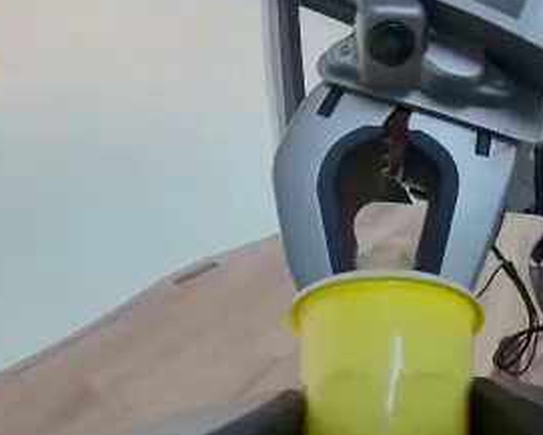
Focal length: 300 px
camera to the yellow cup at (391, 419) distance pls
Reply in plain English.
It's roughly 61 mm from the lens.
I need to know which is nearer the camera, the point at (275, 49) or the point at (287, 411). Reply in plain English.
The point at (287, 411) is closer to the camera.
dist the yellow cup at (391, 419) to the point at (275, 49)? Reply in plain English.
Straight line: 1398 mm.
Give the depth of the point at (435, 35) relative to the camera. Reply in plain English.
The depth is 90 mm.
I'm trying to tell which is farther from the camera, the point at (409, 279) or the point at (353, 59). Reply in plain English.
It's the point at (353, 59).
Of the point at (191, 233) and the point at (389, 433), which has the smaller depth? Reply in plain English.
The point at (389, 433) is closer.
distance the point at (191, 233) and the point at (409, 279)
Reply in plain English.
Roughly 1075 mm.
